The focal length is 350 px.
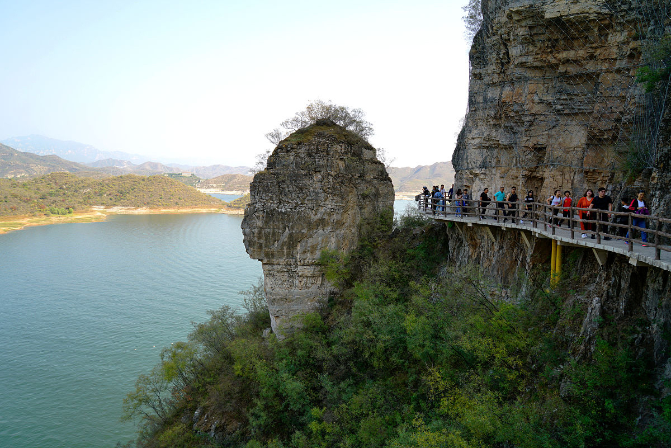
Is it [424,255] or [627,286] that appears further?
[424,255]

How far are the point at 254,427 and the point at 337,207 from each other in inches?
531

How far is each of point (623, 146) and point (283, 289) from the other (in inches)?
748

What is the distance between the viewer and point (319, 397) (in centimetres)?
1852

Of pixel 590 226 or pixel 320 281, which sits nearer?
pixel 590 226

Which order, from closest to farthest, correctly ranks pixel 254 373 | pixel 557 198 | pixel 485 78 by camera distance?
pixel 557 198
pixel 485 78
pixel 254 373

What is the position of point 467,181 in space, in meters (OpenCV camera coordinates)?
(6.86, -2.21, 18.28)

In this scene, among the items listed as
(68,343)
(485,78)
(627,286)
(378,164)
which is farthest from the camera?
(68,343)

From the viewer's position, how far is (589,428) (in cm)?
712

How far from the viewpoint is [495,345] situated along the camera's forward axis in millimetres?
11328

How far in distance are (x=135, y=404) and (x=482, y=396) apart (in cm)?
2153

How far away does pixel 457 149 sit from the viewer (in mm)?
19375

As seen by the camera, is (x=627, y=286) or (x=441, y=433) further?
(x=441, y=433)

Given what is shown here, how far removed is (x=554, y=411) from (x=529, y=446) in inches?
37.8

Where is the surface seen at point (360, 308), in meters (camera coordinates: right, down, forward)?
(1.37, 4.55, 18.91)

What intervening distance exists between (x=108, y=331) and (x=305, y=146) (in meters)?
27.8

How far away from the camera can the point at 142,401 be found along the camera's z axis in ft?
72.5

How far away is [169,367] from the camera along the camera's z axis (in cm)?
2289

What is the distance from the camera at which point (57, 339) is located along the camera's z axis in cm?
3269

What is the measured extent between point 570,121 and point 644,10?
3.79 meters

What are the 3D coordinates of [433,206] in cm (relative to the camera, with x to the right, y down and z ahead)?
(540, -99, 1931)

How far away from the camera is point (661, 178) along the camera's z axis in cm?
853

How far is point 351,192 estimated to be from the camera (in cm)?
2333
